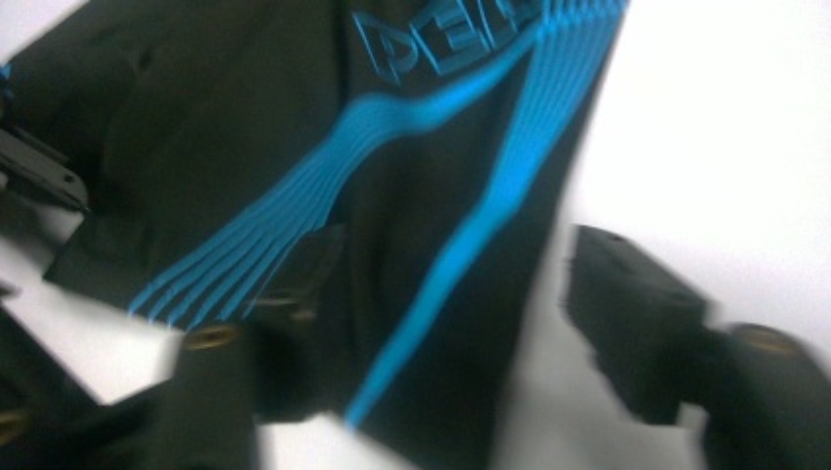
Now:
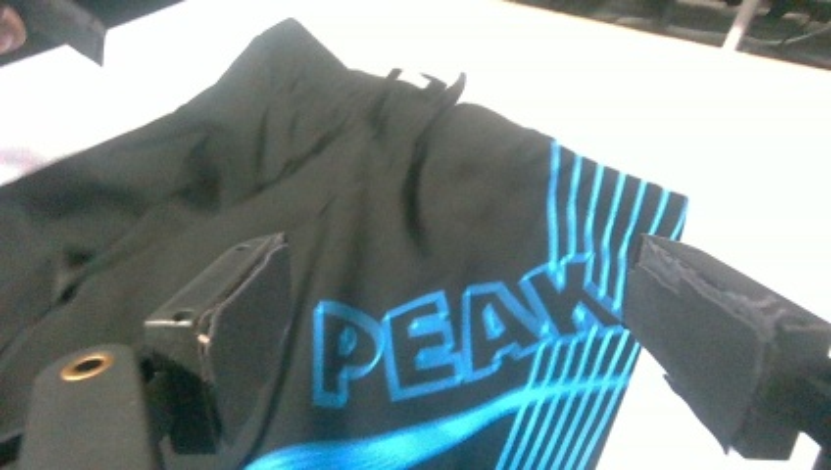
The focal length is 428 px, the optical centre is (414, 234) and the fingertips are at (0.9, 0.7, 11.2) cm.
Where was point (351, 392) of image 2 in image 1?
[402, 79]
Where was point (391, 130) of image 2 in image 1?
out of view
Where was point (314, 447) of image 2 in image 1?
[390, 99]
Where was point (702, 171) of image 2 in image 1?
out of view
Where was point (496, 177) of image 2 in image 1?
out of view
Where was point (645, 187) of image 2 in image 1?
out of view
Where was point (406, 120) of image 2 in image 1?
out of view
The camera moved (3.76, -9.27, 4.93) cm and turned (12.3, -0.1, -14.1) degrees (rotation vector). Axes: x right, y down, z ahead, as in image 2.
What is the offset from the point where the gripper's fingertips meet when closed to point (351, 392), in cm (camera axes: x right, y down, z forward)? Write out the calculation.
Match in image 1: (402, 79)
Lens distortion: small
Corrected for the turn = (402, 79) rotated by (-12.3, 0.1, 14.1) degrees = (429, 178)
Disparity in y = 178 - 392 = -214 px
Pixels from centre = 178 - 234 = -56 px
Depth = (focal length · move down - pixels from centre · move ahead) / disparity = (428 · (-9.27) - (-56) · 4.93) / (-214) = (-3967.56 - (-276.08)) / (-214) = -3691.48 / (-214) = 17.2 cm
Right of the camera = (x - centre x) · depth / focal length = (351 - 414) · 17.2 / 428 = -2.5 cm
Down from the camera = (y - centre y) · depth / focal length = (392 - 234) · 17.2 / 428 = 6.3 cm
Offset = (right, down, depth) - fingertips = (-2.5, 6.3, 17.2) - (0.9, 0.7, 11.2) = (-3.4, 5.6, 6.0) cm
Between the fingers? no
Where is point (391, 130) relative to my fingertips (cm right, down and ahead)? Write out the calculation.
Match in image 1: out of view, so can't triangulate
Depth ≈ 27.8 cm
Right of the camera = (x - centre x) · depth / focal length = (391 - 414) · 27.8 / 428 = -1.5 cm
Down from the camera = (y - centre y) · depth / focal length = (130 - 234) · 27.8 / 428 = -6.8 cm
Offset = (right, down, depth) - fingertips = (-1.5, -6.8, 27.8) - (0.9, 0.7, 11.2) = (-2.4, -7.5, 16.6) cm
Between the fingers? no
